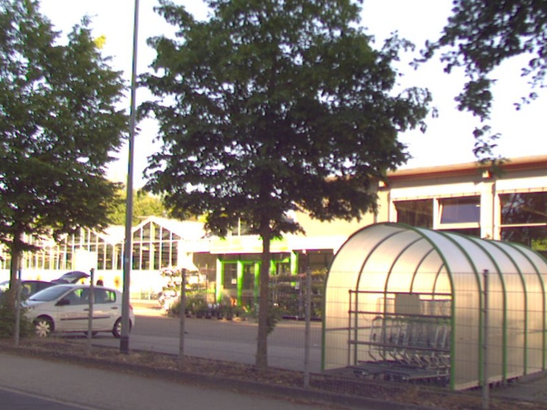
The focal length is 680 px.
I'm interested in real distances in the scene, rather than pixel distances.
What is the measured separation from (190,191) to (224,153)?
1608 millimetres

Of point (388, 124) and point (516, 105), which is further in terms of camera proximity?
point (388, 124)

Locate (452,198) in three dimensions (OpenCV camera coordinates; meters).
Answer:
(8.01, -0.29, 30.75)

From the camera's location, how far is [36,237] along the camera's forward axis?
53.3 feet

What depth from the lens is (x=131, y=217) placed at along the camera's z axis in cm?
1288

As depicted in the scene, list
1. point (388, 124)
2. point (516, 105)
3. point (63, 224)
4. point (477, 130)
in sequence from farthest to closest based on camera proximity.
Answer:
point (63, 224), point (388, 124), point (516, 105), point (477, 130)

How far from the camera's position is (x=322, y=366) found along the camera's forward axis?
13.1 meters

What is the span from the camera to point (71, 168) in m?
14.1

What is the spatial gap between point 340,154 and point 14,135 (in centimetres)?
945

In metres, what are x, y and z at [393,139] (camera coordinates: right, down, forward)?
(1.96, -1.03, 11.29)

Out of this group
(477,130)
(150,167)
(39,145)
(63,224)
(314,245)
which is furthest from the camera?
(314,245)

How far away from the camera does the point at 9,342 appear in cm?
1457

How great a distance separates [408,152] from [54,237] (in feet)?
29.6

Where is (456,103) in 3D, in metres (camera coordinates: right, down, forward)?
(2.04, -1.09, 7.72)

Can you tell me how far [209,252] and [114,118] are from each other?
1957 cm

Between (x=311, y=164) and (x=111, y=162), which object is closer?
(x=311, y=164)

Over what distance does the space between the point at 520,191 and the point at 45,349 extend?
21313 millimetres

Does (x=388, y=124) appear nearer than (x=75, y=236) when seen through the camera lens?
Yes

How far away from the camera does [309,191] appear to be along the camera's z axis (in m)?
11.7

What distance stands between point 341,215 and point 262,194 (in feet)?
6.80

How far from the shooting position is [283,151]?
9.61 m

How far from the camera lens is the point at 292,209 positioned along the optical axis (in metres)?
10.3

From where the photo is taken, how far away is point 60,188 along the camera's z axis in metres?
15.1
